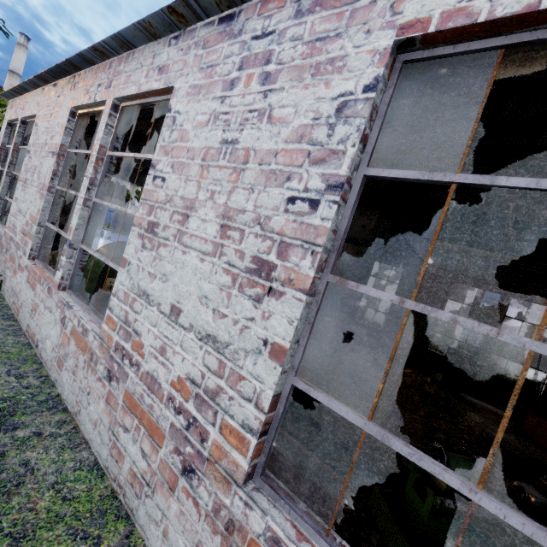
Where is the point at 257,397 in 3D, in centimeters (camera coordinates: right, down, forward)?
(-11, 88, 195)

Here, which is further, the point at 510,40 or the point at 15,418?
the point at 15,418

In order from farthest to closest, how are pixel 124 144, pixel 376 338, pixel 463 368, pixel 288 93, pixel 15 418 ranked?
1. pixel 376 338
2. pixel 463 368
3. pixel 124 144
4. pixel 15 418
5. pixel 288 93

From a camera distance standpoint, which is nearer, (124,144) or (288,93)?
(288,93)

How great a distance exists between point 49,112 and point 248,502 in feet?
27.5

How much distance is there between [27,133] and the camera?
8.10 m

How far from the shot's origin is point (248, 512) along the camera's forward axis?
1860 mm

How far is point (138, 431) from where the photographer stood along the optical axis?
8.75 feet

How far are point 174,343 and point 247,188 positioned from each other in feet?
5.12

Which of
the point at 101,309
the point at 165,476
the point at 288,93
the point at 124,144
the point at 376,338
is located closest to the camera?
the point at 288,93

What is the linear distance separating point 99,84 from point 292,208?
4943 millimetres

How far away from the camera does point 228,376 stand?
2131 millimetres

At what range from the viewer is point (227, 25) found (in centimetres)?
282

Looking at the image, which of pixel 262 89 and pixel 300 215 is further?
pixel 262 89

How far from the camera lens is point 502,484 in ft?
16.5

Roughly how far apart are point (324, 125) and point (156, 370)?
259 cm

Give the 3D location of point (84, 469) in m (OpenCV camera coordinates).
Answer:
(-1.97, 2.04, 2.85)

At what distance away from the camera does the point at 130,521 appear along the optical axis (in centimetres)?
251

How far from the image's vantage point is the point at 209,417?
218 centimetres

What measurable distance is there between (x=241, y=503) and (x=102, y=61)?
21.5 feet

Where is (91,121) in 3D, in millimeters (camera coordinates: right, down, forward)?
(-4079, -3391, 6113)

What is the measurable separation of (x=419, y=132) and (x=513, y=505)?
3913 mm

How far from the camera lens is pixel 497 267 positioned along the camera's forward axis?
8484mm
